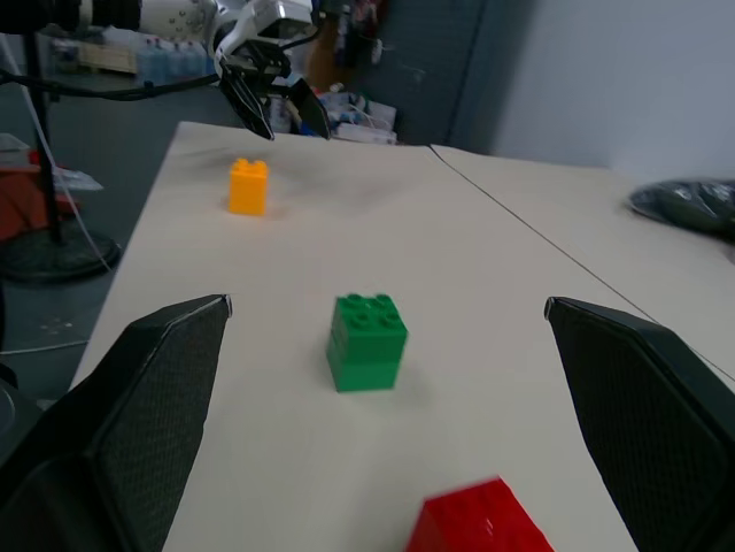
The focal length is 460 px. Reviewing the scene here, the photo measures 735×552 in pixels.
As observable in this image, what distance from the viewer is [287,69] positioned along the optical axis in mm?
432

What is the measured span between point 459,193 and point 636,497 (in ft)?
1.713

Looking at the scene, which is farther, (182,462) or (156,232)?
(156,232)

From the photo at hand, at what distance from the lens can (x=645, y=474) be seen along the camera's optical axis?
67mm

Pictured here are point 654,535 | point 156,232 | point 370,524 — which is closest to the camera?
point 654,535

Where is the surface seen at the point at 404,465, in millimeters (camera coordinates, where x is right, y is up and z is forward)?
(19, -82, 194)

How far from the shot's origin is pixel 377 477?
186 mm

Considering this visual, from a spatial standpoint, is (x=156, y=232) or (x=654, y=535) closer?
(x=654, y=535)

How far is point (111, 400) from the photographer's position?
57mm

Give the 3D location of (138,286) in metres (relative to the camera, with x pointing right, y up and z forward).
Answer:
(-0.138, -0.008, 0.279)

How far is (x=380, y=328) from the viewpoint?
21.9 centimetres

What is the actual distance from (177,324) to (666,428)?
0.075 metres

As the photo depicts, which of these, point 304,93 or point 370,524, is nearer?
point 370,524

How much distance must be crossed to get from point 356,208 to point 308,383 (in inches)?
10.08

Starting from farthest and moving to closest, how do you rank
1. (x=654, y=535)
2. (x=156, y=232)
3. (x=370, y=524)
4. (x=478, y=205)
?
(x=478, y=205), (x=156, y=232), (x=370, y=524), (x=654, y=535)

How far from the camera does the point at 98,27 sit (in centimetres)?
41.0

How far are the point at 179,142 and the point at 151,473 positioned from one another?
55.0 cm

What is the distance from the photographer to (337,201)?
0.461 meters

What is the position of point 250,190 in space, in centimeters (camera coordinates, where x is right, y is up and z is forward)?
(-9.4, 7.1, 38.6)

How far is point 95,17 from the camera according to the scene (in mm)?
399

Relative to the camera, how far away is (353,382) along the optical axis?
227 millimetres

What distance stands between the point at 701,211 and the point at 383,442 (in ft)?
1.988
